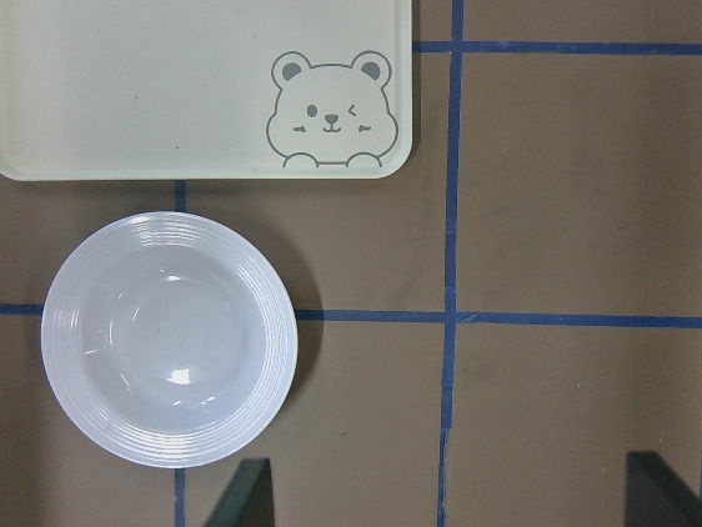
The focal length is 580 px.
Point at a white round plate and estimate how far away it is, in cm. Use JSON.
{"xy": [170, 326], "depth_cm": 52.4}
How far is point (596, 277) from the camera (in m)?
0.518
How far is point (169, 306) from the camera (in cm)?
52.2
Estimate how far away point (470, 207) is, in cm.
51.6
